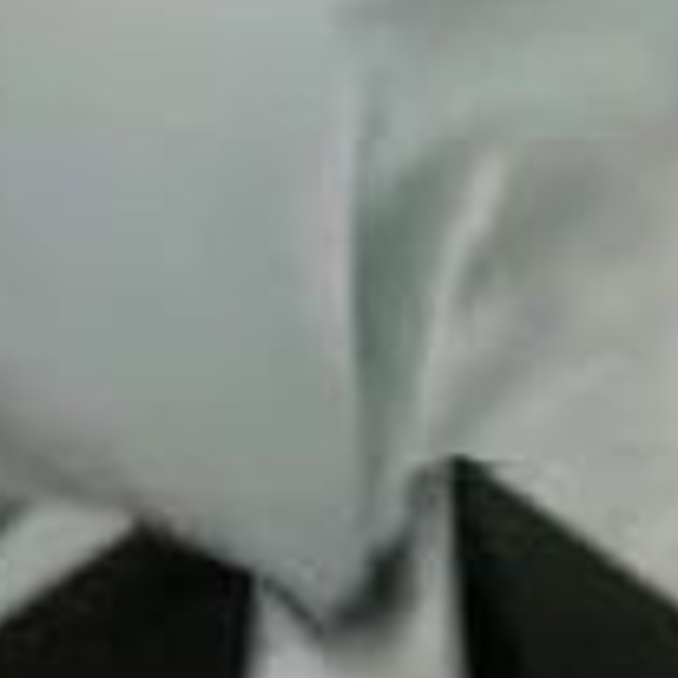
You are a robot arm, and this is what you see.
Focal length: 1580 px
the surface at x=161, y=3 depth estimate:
19.3 cm.
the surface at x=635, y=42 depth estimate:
22.6 cm.
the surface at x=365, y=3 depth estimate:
20.5 cm.
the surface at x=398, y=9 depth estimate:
20.7 cm.
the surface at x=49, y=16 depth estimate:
18.8 cm.
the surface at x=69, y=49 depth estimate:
19.1 cm.
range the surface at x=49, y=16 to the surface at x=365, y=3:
4.2 cm.
